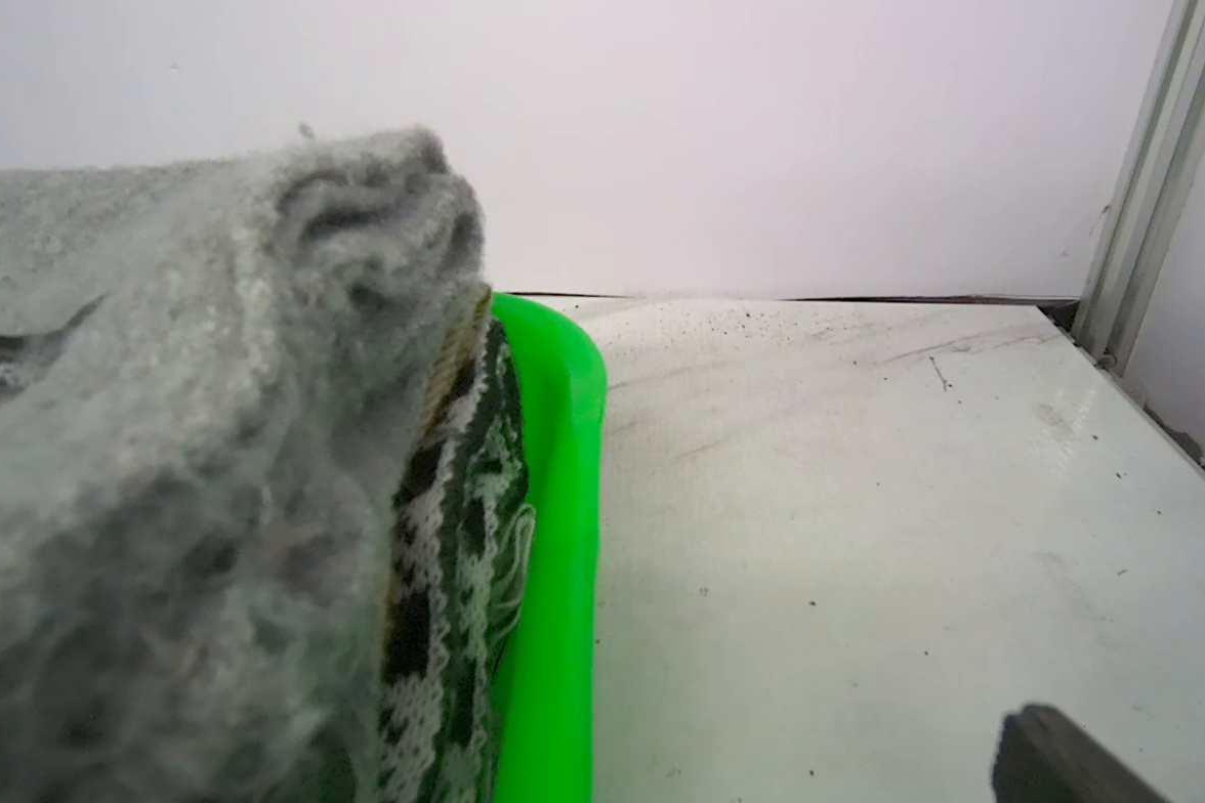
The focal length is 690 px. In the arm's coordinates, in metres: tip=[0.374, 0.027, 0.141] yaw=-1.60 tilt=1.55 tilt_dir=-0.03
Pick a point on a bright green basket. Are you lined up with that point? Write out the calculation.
Bright green basket: at (557, 604)
Going straight down, the gripper lands: below the image
Error right in the image ≈ -0.025 m
Error up in the image ≈ 0.051 m
Image right, in the arm's axes = (cos(yaw), sin(yaw)) = (cos(-1.60), sin(-1.60)) = (-0.029, -1.000)
Image up, in the arm's axes = (-sin(yaw), cos(yaw)) = (1.000, -0.029)
Move = error right × image right + error up × image up = -0.025 × (-0.029, -1.000) + 0.051 × (1.000, -0.029) = (0.052, 0.024) m
Goal = tip + move = (0.374, 0.027) + (0.052, 0.024) = (0.426, 0.051) m
Length of the move = √(0.052² + 0.024²) = 0.057 m
Lined up (within 0.02 m)? 0.057 ≥ 0.02, so no
